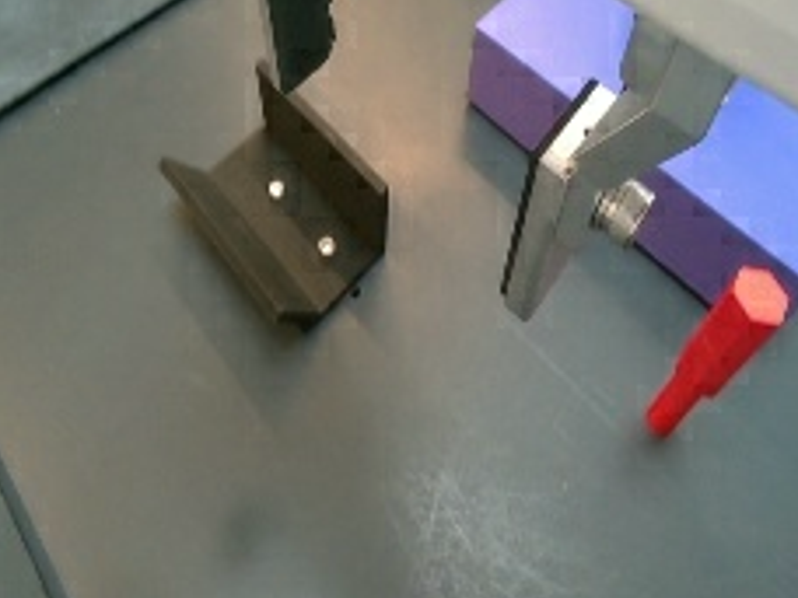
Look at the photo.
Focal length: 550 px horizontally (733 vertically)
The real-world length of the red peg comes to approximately 98 mm.
